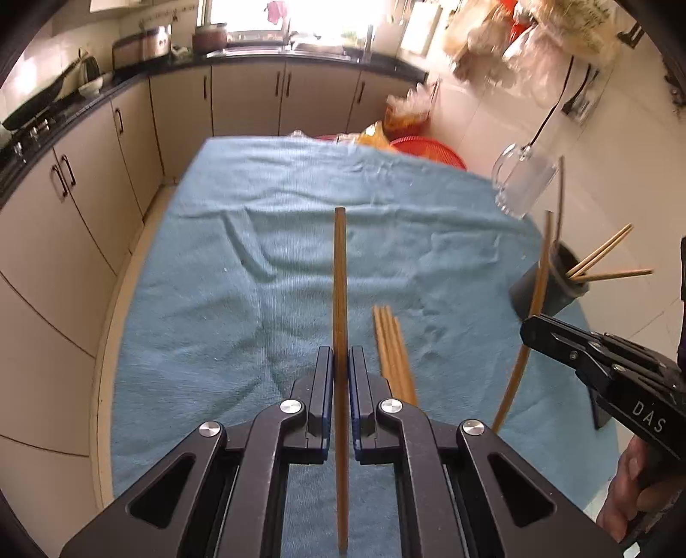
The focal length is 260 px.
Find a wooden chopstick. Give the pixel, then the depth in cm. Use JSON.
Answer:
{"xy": [340, 274], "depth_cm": 14.0}

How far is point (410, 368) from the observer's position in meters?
0.231

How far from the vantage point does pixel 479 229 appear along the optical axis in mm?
390

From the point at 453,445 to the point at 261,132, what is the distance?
150.5 cm

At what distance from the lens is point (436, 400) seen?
218 mm

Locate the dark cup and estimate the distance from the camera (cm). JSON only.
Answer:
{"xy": [553, 285], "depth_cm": 24.4}

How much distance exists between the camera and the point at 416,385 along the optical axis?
224mm

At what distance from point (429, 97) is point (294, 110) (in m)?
0.673

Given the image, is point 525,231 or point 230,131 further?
point 230,131

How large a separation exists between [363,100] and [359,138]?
0.641 metres

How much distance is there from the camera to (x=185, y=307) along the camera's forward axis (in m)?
0.216

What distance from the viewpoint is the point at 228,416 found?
0.175m

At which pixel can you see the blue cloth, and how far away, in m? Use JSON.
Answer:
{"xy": [257, 266], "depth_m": 0.260}

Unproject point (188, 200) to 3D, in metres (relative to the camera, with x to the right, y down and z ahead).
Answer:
(-0.200, -0.112, 0.293)

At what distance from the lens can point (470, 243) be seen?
0.363 metres

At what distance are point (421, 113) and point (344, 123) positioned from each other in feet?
1.419

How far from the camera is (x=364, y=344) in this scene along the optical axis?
0.780 feet

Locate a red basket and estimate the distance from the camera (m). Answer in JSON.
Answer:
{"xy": [424, 148], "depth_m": 0.841}

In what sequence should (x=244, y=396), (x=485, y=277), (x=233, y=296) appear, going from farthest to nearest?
(x=485, y=277) → (x=233, y=296) → (x=244, y=396)

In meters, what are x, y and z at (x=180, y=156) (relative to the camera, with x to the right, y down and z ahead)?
(-0.929, -0.754, 1.188)

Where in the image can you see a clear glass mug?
(520, 183)

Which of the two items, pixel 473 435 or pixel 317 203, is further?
pixel 317 203
